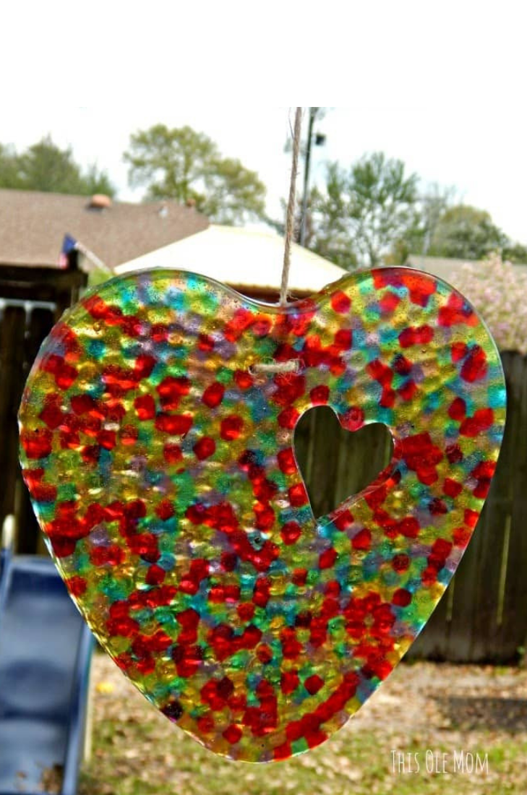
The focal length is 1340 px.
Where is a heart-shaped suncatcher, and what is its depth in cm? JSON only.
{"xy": [234, 491], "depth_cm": 60.7}
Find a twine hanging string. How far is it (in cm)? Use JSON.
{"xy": [286, 251], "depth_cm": 60.0}
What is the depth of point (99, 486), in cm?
60.1
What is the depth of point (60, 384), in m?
0.593
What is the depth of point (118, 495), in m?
0.602
